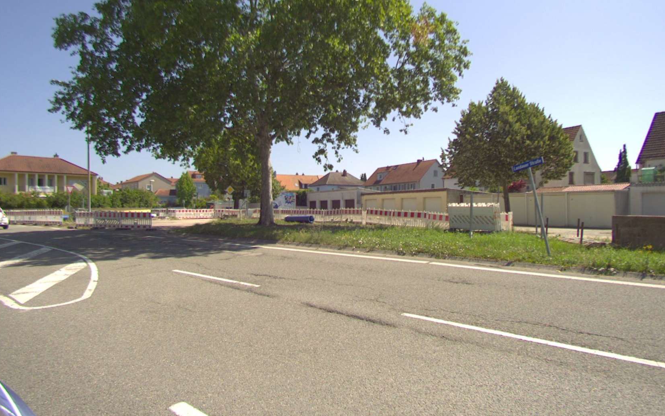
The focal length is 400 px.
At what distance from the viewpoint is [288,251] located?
478 inches

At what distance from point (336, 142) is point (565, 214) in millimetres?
17535

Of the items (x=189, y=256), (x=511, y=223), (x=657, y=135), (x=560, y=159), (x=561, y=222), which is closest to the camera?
(x=189, y=256)

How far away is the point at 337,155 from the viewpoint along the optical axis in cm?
2310

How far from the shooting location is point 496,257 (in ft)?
30.6

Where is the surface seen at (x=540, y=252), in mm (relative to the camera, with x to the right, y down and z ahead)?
(4718, 973, 9143)

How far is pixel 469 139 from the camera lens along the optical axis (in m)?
22.3

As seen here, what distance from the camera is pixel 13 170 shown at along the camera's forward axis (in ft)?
195

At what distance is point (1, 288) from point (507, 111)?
21676 millimetres

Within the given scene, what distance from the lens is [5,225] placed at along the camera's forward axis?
2389 centimetres

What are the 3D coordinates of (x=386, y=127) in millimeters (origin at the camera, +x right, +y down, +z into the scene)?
(2678, -3846, 19727)

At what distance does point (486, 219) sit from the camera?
15030 mm

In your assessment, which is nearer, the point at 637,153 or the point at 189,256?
the point at 189,256

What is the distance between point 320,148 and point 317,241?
10.4 m

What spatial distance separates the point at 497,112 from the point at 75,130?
22.7 meters

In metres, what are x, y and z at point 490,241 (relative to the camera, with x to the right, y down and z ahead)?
(4.19, 0.85, 10.67)

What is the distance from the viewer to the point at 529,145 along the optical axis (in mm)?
20533

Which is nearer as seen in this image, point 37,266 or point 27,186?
point 37,266

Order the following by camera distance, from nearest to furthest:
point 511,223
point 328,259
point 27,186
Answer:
point 328,259 → point 511,223 → point 27,186

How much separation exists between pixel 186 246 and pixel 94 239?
6620mm

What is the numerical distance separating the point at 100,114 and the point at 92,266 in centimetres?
1092

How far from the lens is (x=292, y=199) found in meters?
56.1

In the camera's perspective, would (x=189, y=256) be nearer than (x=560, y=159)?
Yes
